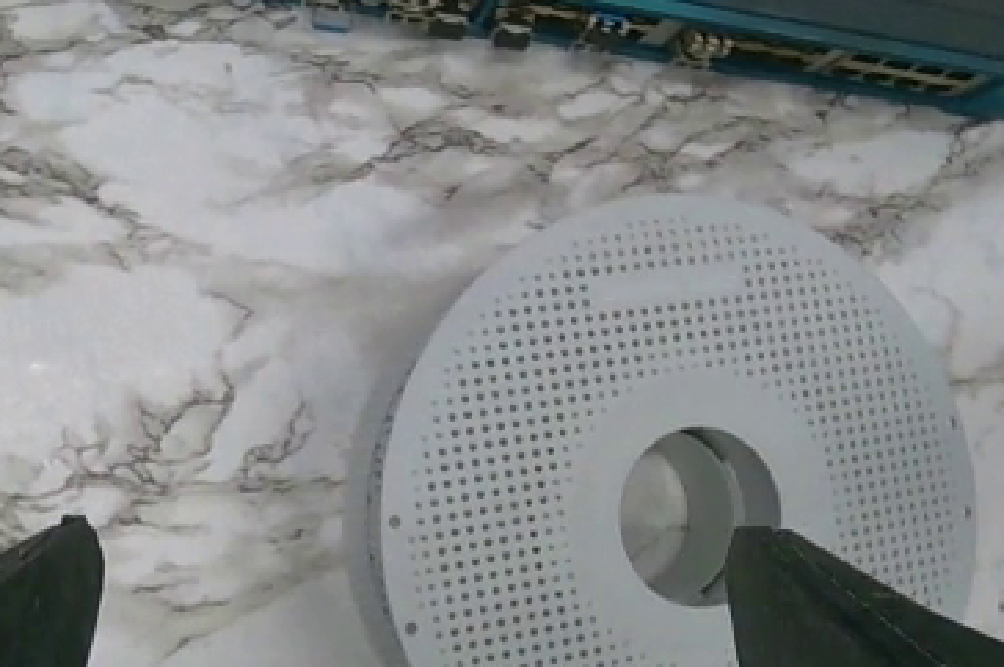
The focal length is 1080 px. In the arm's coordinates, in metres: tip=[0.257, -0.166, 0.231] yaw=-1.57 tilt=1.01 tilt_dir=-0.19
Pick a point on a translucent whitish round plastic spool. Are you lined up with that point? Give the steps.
Translucent whitish round plastic spool: pixel (701, 337)
Spot straight below the gripper: (257, 543)
Offset right in the picture ≈ 0.126 m
Offset up in the picture ≈ 0.063 m
Picture right, in the arm's axes = (cos(yaw), sin(yaw)) = (cos(-1.57), sin(-1.57)) = (0.001, -1.000)
Picture up, in the arm's axes = (-sin(yaw), cos(yaw)) = (1.000, 0.001)
Move = offset right × picture right + offset up × picture up = 0.126 × (0.001, -1.000) + 0.063 × (1.000, 0.001) = (0.063, -0.126) m
Goal = tip + move = (0.257, -0.166) + (0.063, -0.126) = (0.320, -0.292) m
Distance to move = √(0.063² + (-0.126)²) = 0.141 m
Lined up (within 0.02 m)? 0.141 ≥ 0.02, so no
